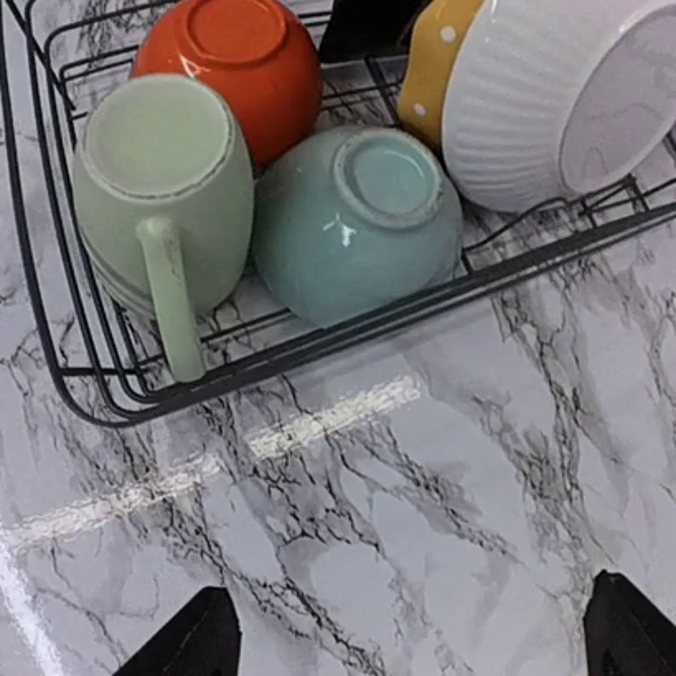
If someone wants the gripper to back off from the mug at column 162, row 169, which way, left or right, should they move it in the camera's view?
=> right
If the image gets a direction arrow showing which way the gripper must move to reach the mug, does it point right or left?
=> left
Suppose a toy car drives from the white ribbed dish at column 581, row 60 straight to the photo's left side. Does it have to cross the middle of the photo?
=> yes
